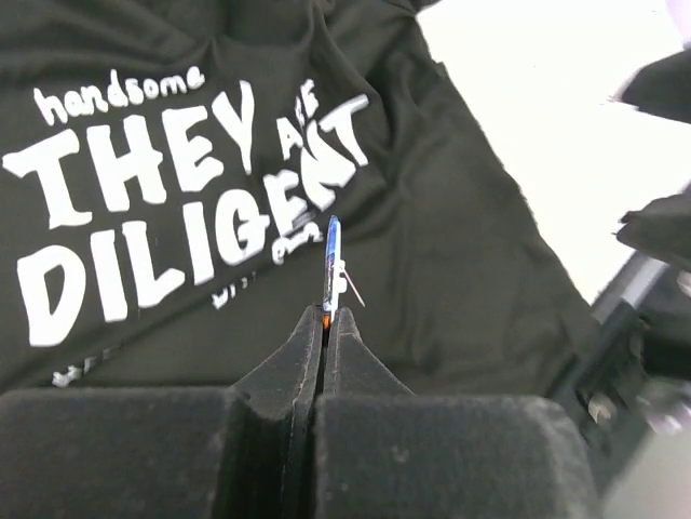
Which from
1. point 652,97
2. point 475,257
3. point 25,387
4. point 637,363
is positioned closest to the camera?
point 652,97

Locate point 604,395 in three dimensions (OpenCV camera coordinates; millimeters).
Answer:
(237, 121, 388)

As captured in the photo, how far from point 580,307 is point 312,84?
30.1 centimetres

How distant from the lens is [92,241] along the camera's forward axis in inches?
8.90

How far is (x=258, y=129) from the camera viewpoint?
25.4 cm

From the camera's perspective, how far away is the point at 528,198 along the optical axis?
1.169ft

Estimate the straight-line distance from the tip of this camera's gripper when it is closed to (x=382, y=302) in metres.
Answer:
0.152

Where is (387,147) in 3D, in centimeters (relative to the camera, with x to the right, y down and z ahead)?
(2.6, -7.7, 28.0)

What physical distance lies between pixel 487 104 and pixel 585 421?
29.4 cm

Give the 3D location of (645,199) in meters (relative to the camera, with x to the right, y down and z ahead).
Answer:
(0.299, -0.066, 0.421)

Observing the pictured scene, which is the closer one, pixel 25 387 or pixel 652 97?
pixel 652 97

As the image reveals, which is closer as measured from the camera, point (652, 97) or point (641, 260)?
point (652, 97)

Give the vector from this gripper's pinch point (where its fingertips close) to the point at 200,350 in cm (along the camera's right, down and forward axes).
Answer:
(-8.1, 3.2, 9.9)

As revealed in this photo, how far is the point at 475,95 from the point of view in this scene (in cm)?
33.2

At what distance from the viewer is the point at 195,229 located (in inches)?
9.71

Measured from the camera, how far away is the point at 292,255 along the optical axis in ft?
0.885

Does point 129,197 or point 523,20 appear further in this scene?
point 523,20

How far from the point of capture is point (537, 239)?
355mm

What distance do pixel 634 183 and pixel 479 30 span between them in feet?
0.731

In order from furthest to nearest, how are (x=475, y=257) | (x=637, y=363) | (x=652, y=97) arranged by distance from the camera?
(x=637, y=363)
(x=475, y=257)
(x=652, y=97)

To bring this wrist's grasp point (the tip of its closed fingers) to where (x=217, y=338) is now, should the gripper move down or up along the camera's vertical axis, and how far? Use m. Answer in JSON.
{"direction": "down", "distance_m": 0.026}

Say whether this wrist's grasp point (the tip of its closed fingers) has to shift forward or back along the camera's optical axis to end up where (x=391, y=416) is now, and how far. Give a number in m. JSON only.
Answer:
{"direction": "back", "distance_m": 0.116}

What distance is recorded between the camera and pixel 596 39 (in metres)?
0.391

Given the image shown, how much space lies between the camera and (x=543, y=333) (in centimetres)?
36.1

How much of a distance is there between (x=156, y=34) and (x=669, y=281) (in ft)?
1.631

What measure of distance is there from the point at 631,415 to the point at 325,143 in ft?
1.280

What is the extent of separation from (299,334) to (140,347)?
0.525 ft
